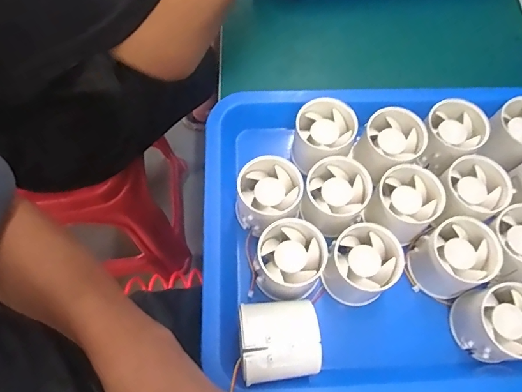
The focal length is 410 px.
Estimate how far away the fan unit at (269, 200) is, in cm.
33.3
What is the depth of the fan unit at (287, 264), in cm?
31.6
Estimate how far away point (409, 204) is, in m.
0.316
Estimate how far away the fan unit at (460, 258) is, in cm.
32.3
